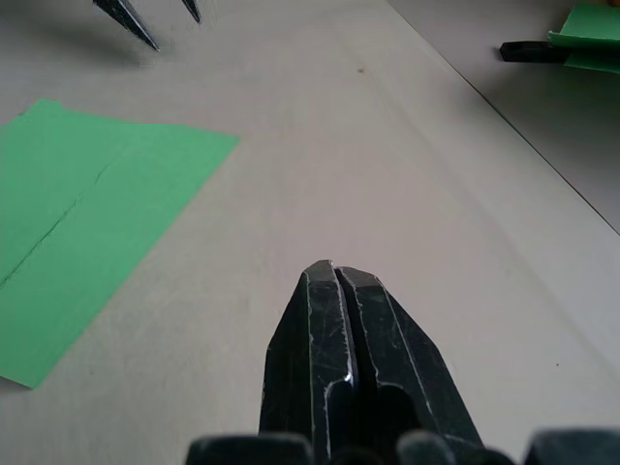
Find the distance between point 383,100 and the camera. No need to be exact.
9 in.
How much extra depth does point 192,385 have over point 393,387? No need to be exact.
3 in.
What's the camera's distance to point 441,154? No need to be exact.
8 in.
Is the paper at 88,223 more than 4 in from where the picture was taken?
Yes.
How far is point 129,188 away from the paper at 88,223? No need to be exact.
1 in.
